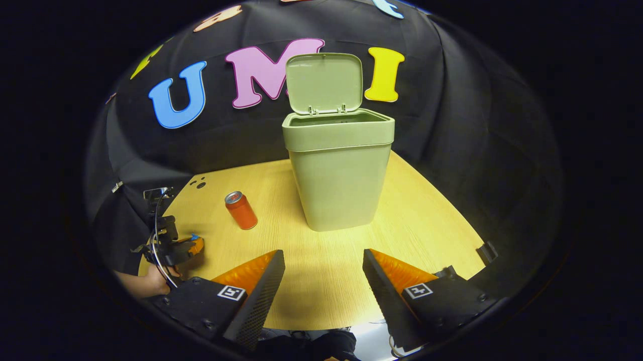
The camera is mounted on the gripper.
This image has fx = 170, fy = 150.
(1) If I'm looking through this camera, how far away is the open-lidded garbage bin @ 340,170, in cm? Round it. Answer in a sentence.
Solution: The distance from the camera to the open-lidded garbage bin @ 340,170 is 29 centimeters.
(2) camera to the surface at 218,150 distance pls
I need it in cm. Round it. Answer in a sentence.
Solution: The camera is separated from the surface at 218,150 by 63 centimeters.
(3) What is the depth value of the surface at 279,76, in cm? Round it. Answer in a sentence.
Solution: Relative to the camera, the surface at 279,76 sits at a depth of 43 centimeters.
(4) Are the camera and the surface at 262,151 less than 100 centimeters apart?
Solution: yes
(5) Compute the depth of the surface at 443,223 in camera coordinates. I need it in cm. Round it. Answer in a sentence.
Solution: The distance from the camera to the surface at 443,223 is 38 centimeters.
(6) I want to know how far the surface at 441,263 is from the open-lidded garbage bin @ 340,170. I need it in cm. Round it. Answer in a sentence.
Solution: Measured in 3D, the distance from the surface at 441,263 to the open-lidded garbage bin @ 340,170 is 37 centimeters.
